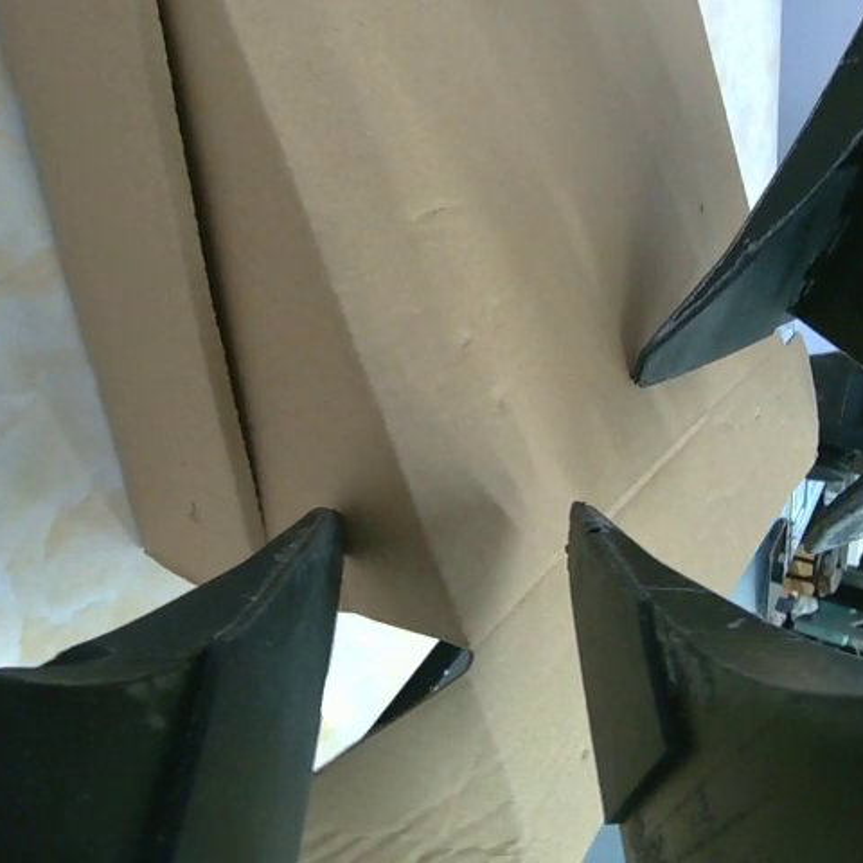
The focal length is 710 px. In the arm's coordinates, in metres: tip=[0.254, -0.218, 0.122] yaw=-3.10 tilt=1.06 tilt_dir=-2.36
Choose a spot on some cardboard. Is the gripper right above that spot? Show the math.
Cardboard: pixel (85, 58)
Where the gripper would land: (452, 523)
Error right in the picture ≈ -0.035 m
Error up in the picture ≈ 0.096 m
Picture right, in the arm's axes = (cos(yaw), sin(yaw)) = (cos(-3.10), sin(-3.10)) = (-0.999, -0.042)
Picture up, in the arm's axes = (-sin(yaw), cos(yaw)) = (0.042, -0.999)
Move = error right × picture right + error up × picture up = -0.035 × (-0.999, -0.042) + 0.096 × (0.042, -0.999) = (0.039, -0.094) m
Goal = tip + move = (0.254, -0.218) + (0.039, -0.094) = (0.293, -0.312) m
Distance to move = √(0.039² + (-0.094)²) = 0.102 m
Lined up (within 0.02 m)? 0.102 ≥ 0.02, so no
